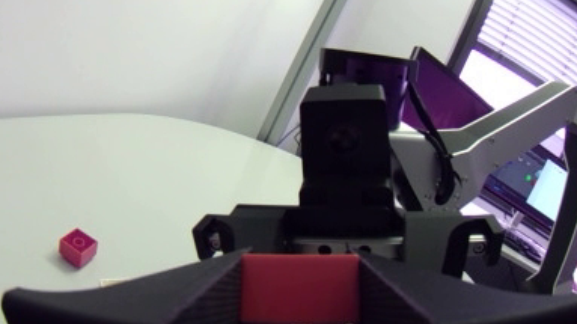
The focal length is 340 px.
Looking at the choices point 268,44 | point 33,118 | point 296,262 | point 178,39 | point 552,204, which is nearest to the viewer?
point 296,262

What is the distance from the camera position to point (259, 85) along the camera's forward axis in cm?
129.9

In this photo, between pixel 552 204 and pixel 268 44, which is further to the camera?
pixel 552 204

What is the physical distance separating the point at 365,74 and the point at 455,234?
116mm

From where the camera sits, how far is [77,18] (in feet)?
1.714

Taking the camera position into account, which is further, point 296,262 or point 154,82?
point 154,82

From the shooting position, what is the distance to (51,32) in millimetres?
487

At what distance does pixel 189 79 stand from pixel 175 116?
4.62 inches

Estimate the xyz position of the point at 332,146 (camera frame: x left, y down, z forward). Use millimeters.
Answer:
(-22, -8, 170)

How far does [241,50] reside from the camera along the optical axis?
3.512 feet

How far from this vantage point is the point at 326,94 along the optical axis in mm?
167

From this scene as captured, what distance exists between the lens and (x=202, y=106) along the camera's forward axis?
1.051m

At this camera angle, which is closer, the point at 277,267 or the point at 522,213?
the point at 277,267

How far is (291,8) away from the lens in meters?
1.188

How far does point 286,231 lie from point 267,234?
0.067ft

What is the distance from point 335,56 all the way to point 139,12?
0.620 m

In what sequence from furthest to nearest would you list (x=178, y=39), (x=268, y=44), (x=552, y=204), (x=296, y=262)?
(x=552, y=204)
(x=268, y=44)
(x=178, y=39)
(x=296, y=262)

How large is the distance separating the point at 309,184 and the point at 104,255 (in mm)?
281

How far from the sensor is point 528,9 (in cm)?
180.3

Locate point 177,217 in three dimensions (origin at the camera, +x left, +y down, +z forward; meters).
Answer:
(0.161, 0.080, 0.470)

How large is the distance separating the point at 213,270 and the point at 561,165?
1.977m

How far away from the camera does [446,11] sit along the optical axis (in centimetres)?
192.2

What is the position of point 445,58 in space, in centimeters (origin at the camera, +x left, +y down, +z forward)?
(-101.2, -67.7, 198.4)
